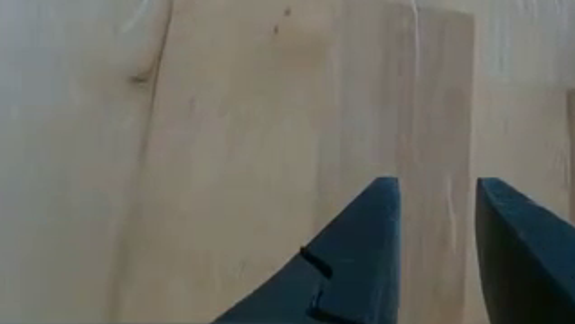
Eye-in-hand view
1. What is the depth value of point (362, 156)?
166 mm
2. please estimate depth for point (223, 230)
164 mm
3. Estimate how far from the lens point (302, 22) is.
170 mm
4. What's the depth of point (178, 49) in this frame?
169 mm
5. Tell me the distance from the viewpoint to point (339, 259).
75 mm
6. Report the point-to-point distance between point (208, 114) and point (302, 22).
37 mm
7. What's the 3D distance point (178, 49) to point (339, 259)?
109 mm
